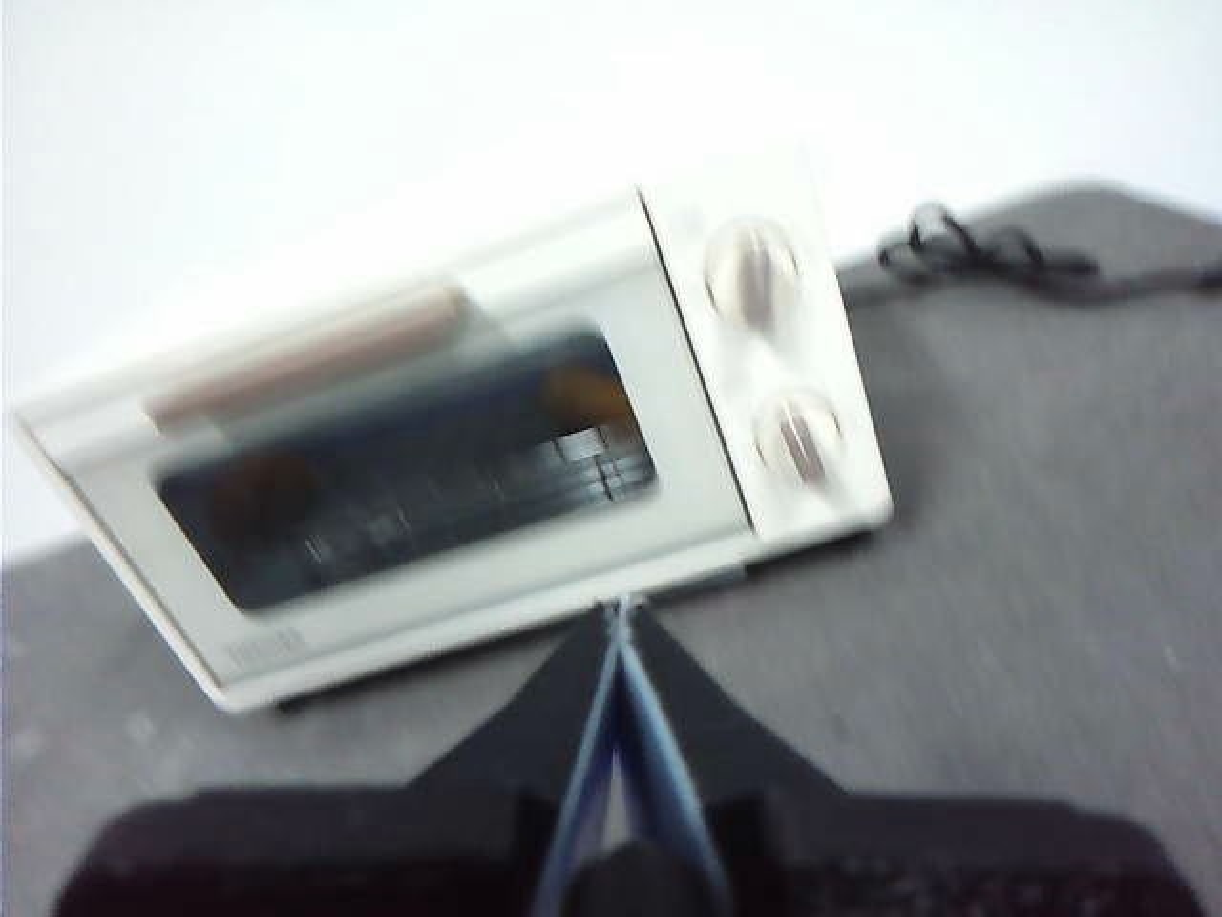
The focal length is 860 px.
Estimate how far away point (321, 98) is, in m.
0.700
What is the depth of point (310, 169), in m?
0.724
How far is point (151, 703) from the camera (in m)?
0.530
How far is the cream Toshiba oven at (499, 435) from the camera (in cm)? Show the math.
Physical size ≈ 35.6 cm
Edges: (107, 555), (849, 329)
Size in pixels = sqrt((849 - 107)^2 + (555 - 329)^2) = 776 px
Distance from the camera = focal length * physical size / size in pixels = 860 * 35.6 / 776 = 39.5 cm
